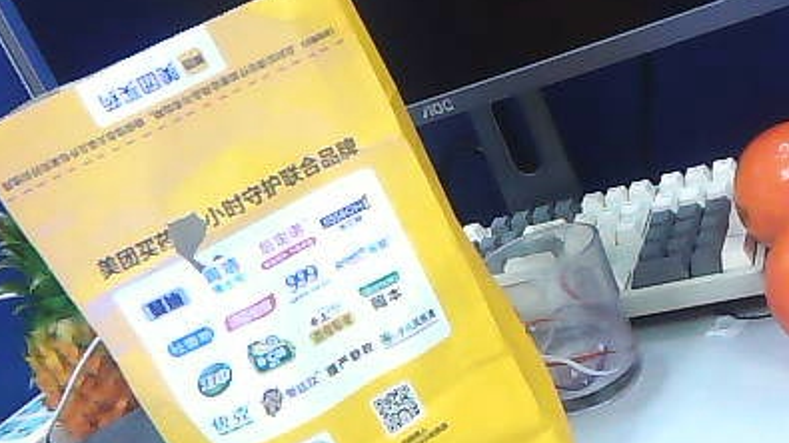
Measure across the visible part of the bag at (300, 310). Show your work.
Physical size ~ 15.3 cm
Endpoints: (140, 397), (458, 226)
Apparent size = sqrt((458 - 140)**2 + (397 - 226)**2) = 361 px
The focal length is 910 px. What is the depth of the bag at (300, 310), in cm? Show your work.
Depth = focal length * physical size / apparent size = 910 * 15.3 / 361 = 38.6 cm
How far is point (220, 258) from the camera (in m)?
0.370
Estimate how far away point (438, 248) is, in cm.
38.6
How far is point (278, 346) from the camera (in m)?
0.384
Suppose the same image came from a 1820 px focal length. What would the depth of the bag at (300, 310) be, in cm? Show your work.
Depth = focal length * physical size / apparent size = 1820 * 15.3 / 361 = 77.1 cm
